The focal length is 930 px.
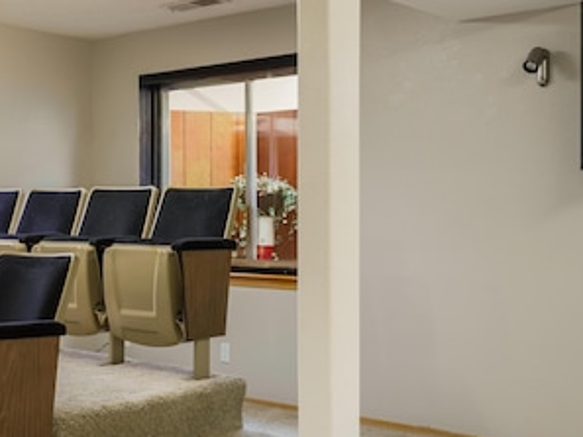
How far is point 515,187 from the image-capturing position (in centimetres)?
494

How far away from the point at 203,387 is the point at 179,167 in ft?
9.05

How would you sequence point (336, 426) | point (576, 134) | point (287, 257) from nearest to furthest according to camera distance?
point (336, 426), point (576, 134), point (287, 257)

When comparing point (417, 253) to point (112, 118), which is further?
point (112, 118)

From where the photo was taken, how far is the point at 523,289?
4.92 meters

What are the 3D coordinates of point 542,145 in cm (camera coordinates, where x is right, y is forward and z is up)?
(128, 485, 37)

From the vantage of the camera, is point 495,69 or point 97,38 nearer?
point 495,69

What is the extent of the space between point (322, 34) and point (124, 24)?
3789mm

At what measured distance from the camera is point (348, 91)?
2991mm

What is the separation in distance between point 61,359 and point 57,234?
826mm

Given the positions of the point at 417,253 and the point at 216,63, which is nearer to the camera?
the point at 417,253

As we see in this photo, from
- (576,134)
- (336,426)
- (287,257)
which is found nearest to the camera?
(336,426)

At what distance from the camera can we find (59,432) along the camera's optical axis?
3.46m

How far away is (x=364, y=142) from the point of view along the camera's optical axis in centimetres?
551

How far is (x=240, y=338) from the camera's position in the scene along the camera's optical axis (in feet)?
19.7

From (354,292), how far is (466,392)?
7.60 feet

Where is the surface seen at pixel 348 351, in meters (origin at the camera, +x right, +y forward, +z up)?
(0.18, 3.00, -0.43)

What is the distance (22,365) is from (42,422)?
9.5 inches

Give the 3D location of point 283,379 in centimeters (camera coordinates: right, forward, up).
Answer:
(-5, 581, -101)

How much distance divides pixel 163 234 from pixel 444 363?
1705 millimetres

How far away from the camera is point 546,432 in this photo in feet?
15.9

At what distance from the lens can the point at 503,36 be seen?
4963 mm

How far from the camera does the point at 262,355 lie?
5908 millimetres
